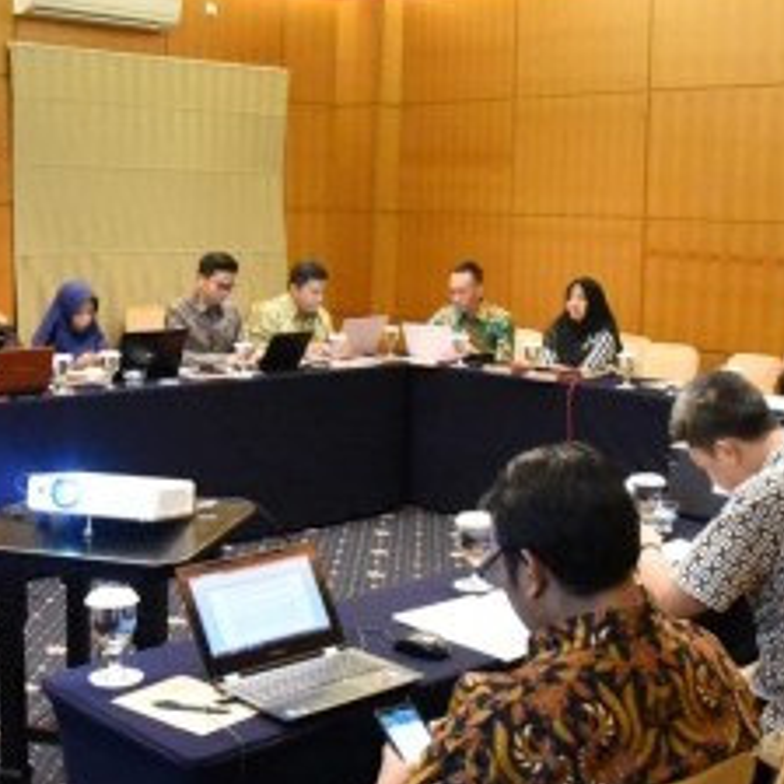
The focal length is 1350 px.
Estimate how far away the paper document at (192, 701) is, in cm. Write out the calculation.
Edges: (112, 700), (255, 715)
Actual size ≈ 24.7 cm
Size in pixels = √((255 − 112)² + (715 − 700)²) = 144 px
Distance from the camera = focal length × actual size / size in pixels = 1350 × 24.7 / 144 = 231.6 cm
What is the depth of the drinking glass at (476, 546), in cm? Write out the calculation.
Edges: (474, 509), (474, 593)
Actual size ≈ 18.5 cm
Size in pixels = 593 − 509 = 84 px
Distance from the camera = focal length × actual size / size in pixels = 1350 × 18.5 / 84 = 297.3 cm
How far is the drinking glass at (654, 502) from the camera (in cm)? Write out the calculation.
Edges: (640, 472), (669, 538)
Actual size ≈ 18.5 cm
Size in pixels = √((669 − 640)² + (538 − 472)²) = 72 px
Distance from the camera = focal length × actual size / size in pixels = 1350 × 18.5 / 72 = 346.9 cm
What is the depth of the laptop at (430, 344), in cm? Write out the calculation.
Edges: (404, 343), (455, 343)
Actual size ≈ 24.7 cm
Size in pixels = 455 − 404 = 51 px
Distance from the camera = focal length × actual size / size in pixels = 1350 × 24.7 / 51 = 653.8 cm
